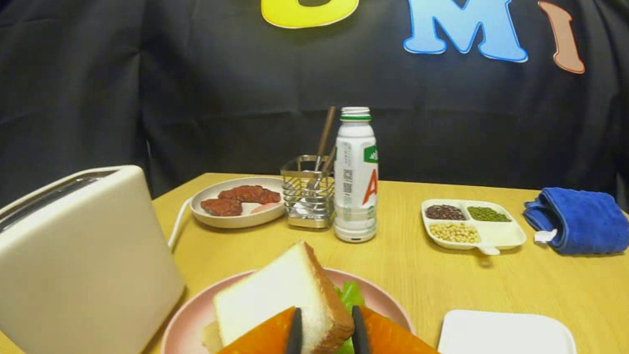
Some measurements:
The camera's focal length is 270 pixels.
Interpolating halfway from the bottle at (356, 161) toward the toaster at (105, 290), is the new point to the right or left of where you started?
Left.
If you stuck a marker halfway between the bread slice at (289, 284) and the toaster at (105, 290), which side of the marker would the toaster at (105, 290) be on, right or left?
Left.
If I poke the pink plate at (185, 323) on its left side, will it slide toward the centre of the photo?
Yes.
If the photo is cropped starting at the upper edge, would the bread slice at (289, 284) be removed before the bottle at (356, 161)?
No.
